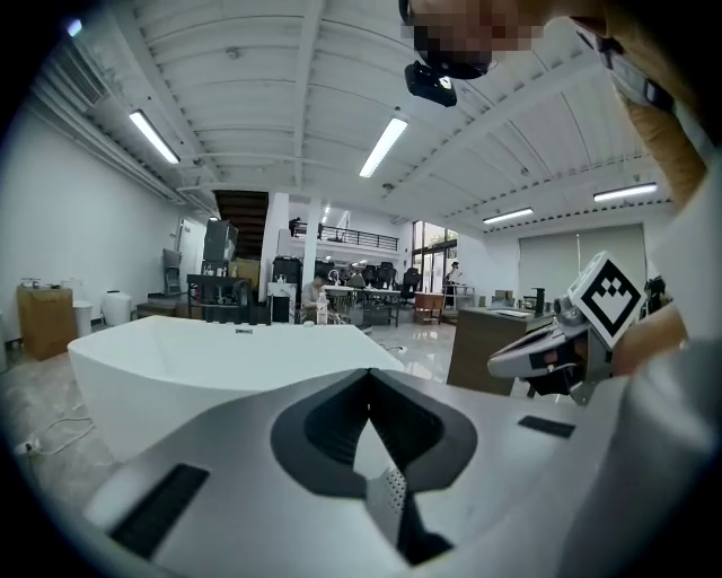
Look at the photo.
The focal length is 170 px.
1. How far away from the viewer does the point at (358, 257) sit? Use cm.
~487.8 centimetres
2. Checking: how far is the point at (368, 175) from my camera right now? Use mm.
~2347 millimetres
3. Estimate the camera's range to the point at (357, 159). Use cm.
~239.8 centimetres
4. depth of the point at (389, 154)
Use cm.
~221.7 centimetres
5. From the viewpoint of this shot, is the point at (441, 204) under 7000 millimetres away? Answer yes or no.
Yes
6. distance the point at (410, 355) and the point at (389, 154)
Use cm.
~294.4 centimetres
